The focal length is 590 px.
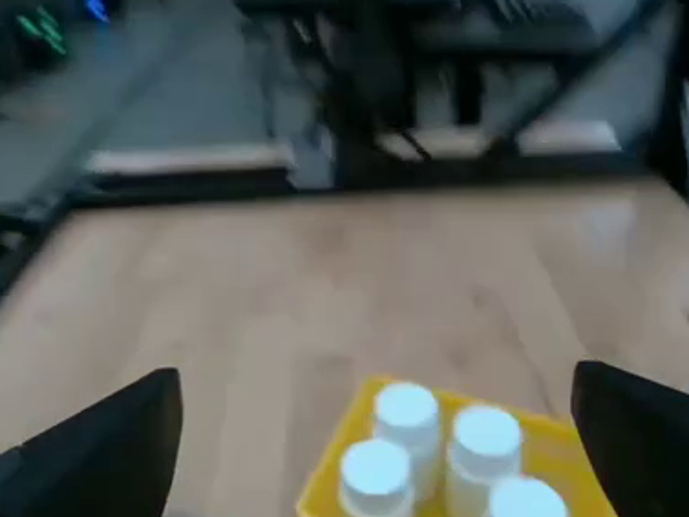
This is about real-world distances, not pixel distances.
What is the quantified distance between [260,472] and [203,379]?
0.114 metres

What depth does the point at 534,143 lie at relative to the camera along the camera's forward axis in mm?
847

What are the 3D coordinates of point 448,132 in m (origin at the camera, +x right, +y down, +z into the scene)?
(0.151, -0.183, 0.879)

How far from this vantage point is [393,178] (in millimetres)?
774

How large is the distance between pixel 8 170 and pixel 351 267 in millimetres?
2909

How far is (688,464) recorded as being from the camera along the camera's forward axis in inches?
3.08

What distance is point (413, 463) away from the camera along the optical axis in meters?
0.335

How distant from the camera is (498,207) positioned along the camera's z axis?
73.6 centimetres

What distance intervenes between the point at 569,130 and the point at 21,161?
295.8 cm

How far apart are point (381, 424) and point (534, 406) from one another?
17.0 cm

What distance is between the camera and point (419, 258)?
64.4cm

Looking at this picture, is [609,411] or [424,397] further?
[424,397]

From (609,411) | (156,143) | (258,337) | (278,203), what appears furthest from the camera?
(156,143)

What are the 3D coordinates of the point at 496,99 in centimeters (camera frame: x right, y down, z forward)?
(31.3, -32.9, 125.3)

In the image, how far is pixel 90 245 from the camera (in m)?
0.695

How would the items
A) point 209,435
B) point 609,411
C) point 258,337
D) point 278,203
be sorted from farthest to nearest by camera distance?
point 278,203
point 258,337
point 209,435
point 609,411

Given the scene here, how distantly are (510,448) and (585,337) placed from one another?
24.1 cm

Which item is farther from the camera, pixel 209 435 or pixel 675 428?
pixel 209 435

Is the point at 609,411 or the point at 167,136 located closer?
the point at 609,411

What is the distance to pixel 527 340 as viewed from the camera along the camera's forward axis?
52.1 centimetres

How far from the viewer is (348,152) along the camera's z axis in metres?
0.748

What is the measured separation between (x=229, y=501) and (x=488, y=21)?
3.911ft

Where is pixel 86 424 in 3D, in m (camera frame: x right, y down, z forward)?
(-0.035, 0.023, 0.079)
